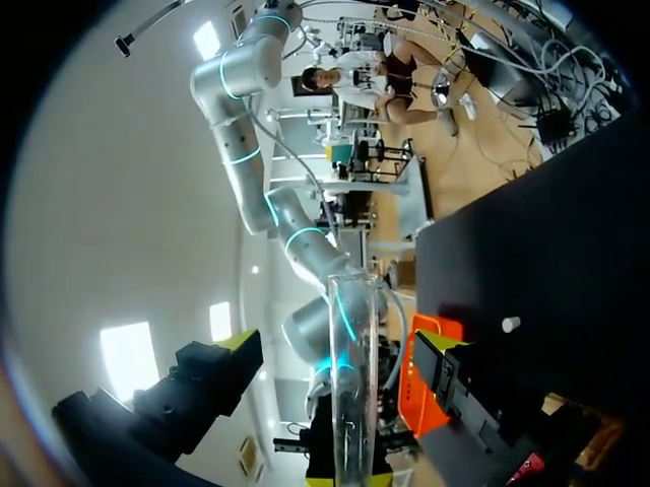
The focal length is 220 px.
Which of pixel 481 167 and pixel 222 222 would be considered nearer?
pixel 481 167

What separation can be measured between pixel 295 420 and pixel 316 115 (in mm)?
7821

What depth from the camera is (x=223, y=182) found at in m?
2.959

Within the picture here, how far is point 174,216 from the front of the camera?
5.912 feet

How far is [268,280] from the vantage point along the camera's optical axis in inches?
196.98

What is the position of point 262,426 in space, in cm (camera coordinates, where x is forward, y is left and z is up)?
(324.4, 153.6, -360.6)

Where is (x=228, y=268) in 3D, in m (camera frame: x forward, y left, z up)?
(3.216, 1.764, -0.230)

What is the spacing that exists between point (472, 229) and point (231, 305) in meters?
3.603

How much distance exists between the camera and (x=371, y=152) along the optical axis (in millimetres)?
2506

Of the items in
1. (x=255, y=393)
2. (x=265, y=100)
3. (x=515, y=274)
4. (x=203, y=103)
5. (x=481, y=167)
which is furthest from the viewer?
(x=265, y=100)

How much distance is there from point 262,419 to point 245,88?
16.627ft

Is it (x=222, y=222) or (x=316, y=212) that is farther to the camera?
(x=316, y=212)

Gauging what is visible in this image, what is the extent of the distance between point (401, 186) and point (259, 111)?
3947mm

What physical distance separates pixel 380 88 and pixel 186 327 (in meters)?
2.999

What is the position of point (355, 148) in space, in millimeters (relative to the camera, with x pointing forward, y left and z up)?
(2196, -221, 1178)

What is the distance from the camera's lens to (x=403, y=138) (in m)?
2.505

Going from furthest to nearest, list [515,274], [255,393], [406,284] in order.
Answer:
[255,393], [406,284], [515,274]

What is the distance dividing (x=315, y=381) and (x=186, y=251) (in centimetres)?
245.3

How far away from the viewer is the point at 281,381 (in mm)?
4676

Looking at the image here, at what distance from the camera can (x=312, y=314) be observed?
366mm

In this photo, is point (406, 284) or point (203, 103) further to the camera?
point (406, 284)

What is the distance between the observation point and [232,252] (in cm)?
339.7

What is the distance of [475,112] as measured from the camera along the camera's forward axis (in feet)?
3.384
